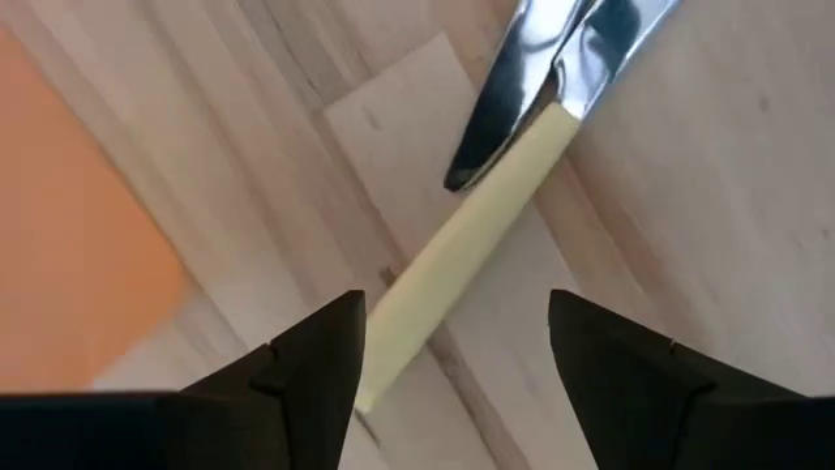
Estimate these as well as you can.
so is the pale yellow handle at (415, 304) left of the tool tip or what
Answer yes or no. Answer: Yes
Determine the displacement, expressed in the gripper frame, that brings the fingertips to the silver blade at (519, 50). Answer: Right by 1.6 cm, up by 6.4 cm and forward by 2.6 cm
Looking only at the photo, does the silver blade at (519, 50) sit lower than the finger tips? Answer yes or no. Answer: No
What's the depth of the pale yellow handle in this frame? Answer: ~12.9 cm
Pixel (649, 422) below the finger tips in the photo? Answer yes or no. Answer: Yes
